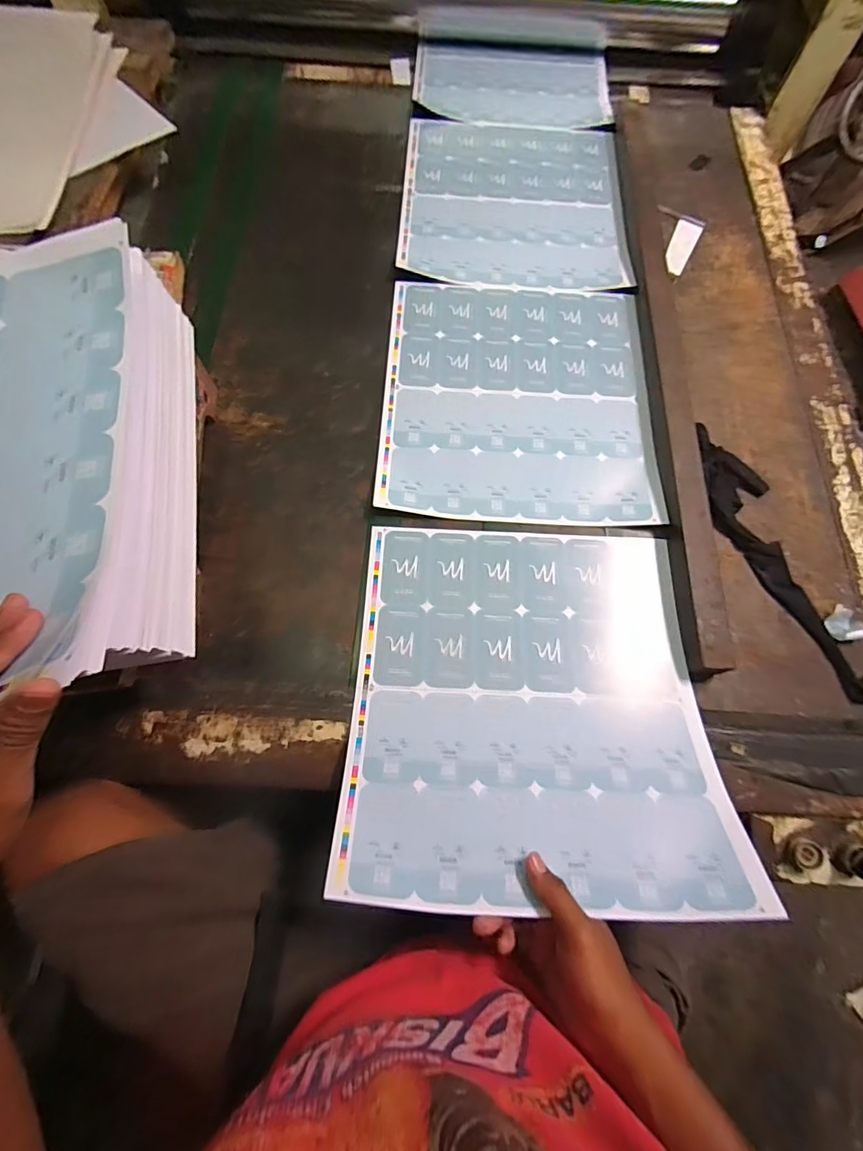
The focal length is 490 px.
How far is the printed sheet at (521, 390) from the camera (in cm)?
67.3
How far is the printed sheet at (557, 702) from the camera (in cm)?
50.1
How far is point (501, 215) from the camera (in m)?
0.805
